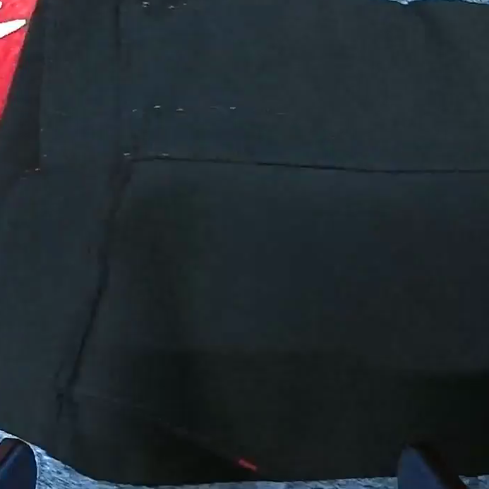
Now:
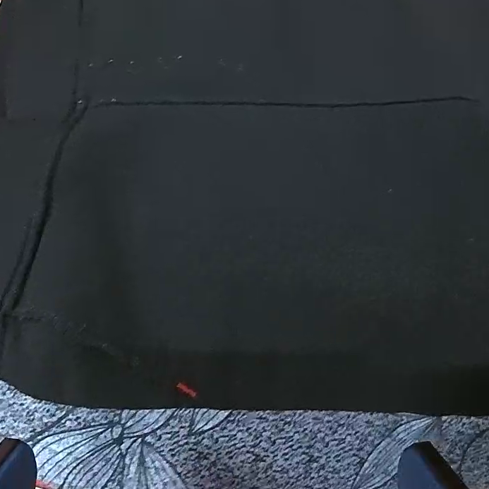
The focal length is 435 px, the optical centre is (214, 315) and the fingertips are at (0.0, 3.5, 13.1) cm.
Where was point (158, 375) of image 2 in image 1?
[220, 452]
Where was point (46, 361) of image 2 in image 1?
[106, 442]
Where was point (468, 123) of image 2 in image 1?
out of view
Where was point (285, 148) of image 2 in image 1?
[344, 218]
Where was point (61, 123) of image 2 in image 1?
[108, 178]
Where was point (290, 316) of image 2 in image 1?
[348, 394]
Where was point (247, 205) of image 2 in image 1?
[308, 280]
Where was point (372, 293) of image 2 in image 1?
[424, 368]
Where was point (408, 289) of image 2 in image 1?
[458, 364]
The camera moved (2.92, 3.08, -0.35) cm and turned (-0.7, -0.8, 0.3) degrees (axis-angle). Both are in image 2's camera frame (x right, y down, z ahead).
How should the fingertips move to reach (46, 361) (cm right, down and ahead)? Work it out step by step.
Same point in image 1: (106, 442)
Lens distortion: large, but it mostly cancels out here
Without the rotation = (106, 442) rotated by (0.7, 0.8, -0.3) degrees = (113, 436)
Disparity in y = 436 - 361 = 75 px
Pixels from centre = 436 - 315 = 121 px
Depth = (focal length × move down - pixels from centre × move ahead) / disparity = (435 × 3.08 - 121 × (-0.35)) / 75 = (1339.8 - (-42.35)) / 75 = 1382.15 / 75 = 18.4 cm
Right of the camera ≈ -7.6 cm
Down from the camera ≈ 2.1 cm
Offset = (right, down, depth) - fingertips = (-7.6, 2.1, 18.4) - (0.0, 3.5, 13.1) = (-7.6, -1.4, 5.3) cm
Would the fingertips close on that exact spot? no
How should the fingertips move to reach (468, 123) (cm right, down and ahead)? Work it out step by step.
Same point in image 1: out of view, so can't triangulate
Depth ≈ 17.6 cm
Right of the camera ≈ 12.8 cm
Down from the camera ≈ -9.6 cm
Offset = (right, down, depth) - fingertips = (12.8, -9.6, 17.6) - (0.0, 3.5, 13.1) = (12.8, -13.1, 4.5) cm
Would the fingertips close on that exact spot? no
